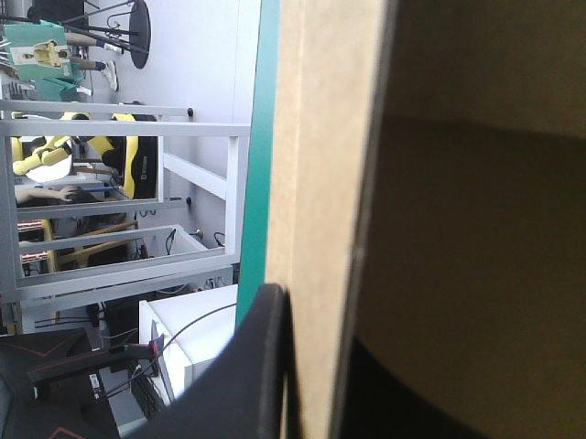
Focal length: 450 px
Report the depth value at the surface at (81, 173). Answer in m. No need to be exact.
4.34 meters
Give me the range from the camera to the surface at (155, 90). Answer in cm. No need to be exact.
359 centimeters
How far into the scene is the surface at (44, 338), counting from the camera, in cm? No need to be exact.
184 centimeters
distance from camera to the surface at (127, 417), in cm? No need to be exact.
196 centimeters
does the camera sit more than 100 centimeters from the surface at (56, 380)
yes
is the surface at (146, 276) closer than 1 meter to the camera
no
